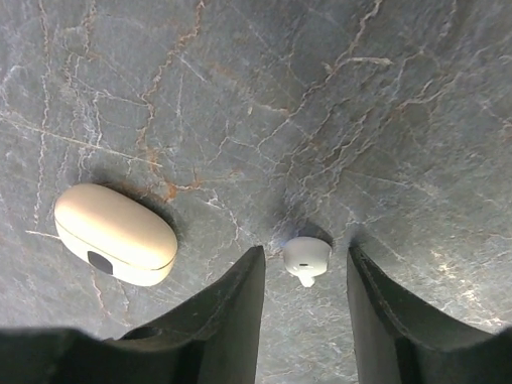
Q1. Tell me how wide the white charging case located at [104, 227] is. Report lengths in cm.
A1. It's about 5.2 cm across.

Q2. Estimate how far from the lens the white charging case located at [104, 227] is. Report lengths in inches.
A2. Depth: 6.1 in.

